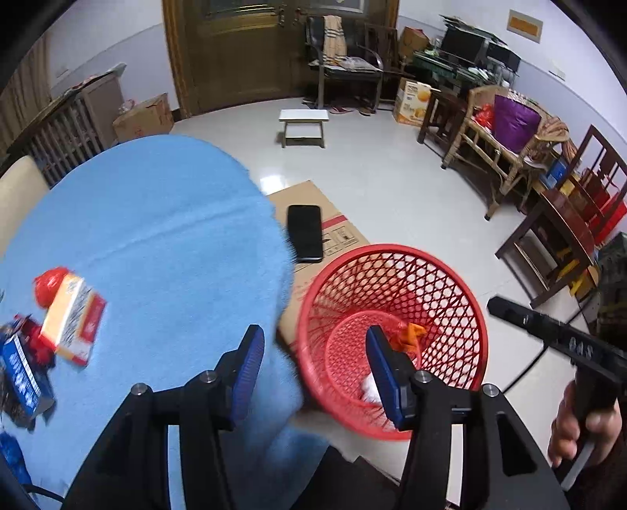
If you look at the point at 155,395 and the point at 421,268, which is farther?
the point at 421,268

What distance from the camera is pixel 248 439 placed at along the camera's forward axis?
14.6cm

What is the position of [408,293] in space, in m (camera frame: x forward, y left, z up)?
(0.346, -0.146, -0.037)

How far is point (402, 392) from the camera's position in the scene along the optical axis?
0.226 feet

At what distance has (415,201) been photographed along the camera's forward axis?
116.9cm

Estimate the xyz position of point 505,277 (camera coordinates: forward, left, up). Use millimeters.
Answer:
(924, -970, -43)

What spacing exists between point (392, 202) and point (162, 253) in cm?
113.9

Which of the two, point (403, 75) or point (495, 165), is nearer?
point (495, 165)

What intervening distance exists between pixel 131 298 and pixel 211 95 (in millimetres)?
2444

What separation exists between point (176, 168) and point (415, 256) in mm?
385

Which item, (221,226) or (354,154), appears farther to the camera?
(354,154)

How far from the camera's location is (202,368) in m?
0.169

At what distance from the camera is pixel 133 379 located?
6.15 inches

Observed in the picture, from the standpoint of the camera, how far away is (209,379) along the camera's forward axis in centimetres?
7.2

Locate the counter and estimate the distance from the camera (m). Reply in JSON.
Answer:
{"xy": [156, 235], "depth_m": 0.241}

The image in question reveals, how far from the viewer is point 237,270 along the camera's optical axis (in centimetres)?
21.9

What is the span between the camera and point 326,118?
123.5 centimetres

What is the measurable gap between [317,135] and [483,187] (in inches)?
48.12
